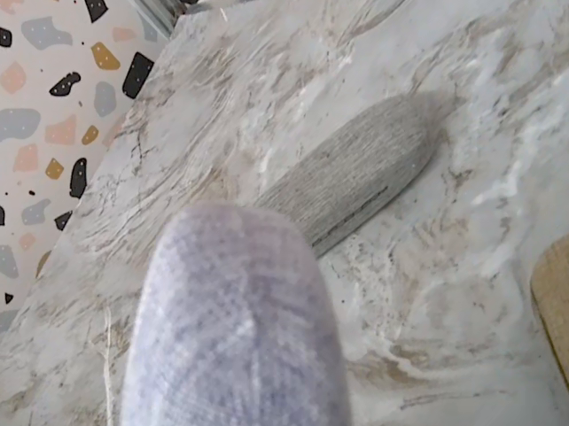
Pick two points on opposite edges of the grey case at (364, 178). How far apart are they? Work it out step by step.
Real size: about 5.8 cm
Edge pixels: (330, 136), (386, 204)
Size in pixels = sqrt((386 - 330)^2 + (204 - 136)^2) = 88 px
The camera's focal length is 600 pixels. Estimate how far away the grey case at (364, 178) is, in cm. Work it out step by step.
Depth = focal length * real size / size in pixels = 600 * 5.8 / 88 = 39.5 cm
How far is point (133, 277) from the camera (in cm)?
53.0
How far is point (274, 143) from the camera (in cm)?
49.2
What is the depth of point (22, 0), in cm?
66.0
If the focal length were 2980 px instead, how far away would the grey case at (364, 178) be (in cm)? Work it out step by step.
Depth = focal length * real size / size in pixels = 2980 * 5.8 / 88 = 196.4 cm
